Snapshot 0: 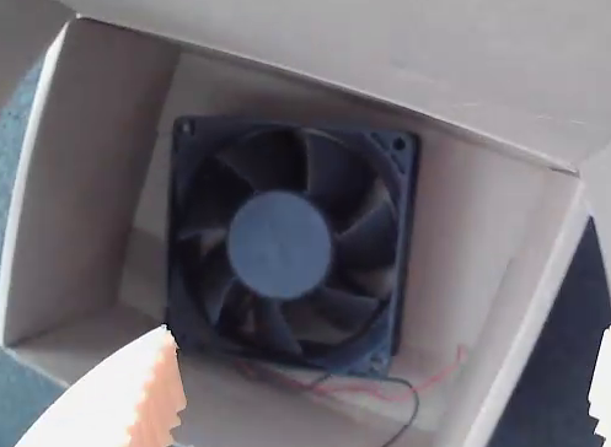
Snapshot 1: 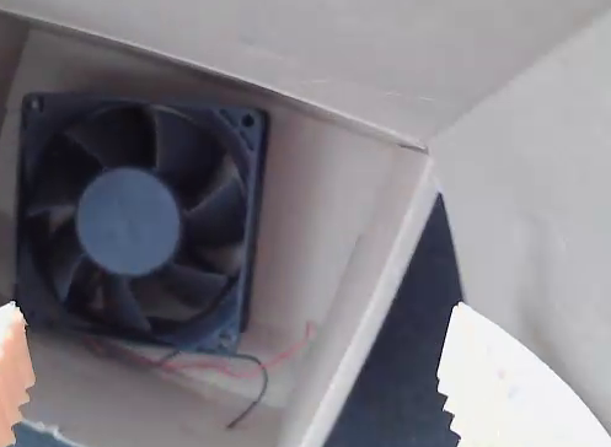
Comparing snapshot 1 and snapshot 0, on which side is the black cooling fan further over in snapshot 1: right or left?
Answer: left
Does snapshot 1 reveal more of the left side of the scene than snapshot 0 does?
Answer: no
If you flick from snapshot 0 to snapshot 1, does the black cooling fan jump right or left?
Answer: left
